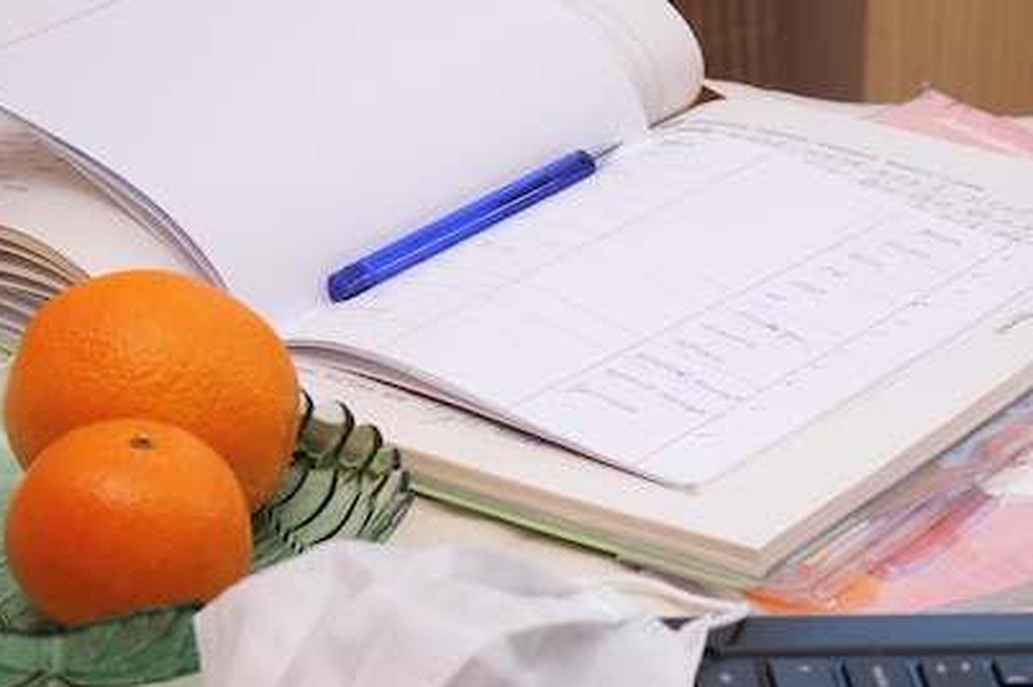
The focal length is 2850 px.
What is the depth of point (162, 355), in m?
0.664
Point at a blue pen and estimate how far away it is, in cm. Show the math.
Location: (465, 221)
Edge pixels: (331, 290), (619, 144)
Apparent span = √((619 - 331)² + (290 - 144)²) = 323 px
Physical span ≈ 9.4 cm
Depth = focal length · physical span / apparent span = 2850 · 9.4 / 323 = 82.9 cm
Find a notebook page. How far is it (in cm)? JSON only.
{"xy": [688, 308], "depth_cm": 78.0}
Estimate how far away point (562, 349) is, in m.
0.760
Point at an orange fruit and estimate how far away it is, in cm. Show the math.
Location: (157, 370)
Edge pixels: (19, 344), (298, 398)
Apparent span = √((298 - 19)² + (398 - 344)²) = 284 px
Physical span ≈ 6.7 cm
Depth = focal length · physical span / apparent span = 2850 · 6.7 / 284 = 67.2 cm
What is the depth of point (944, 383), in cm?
74.0
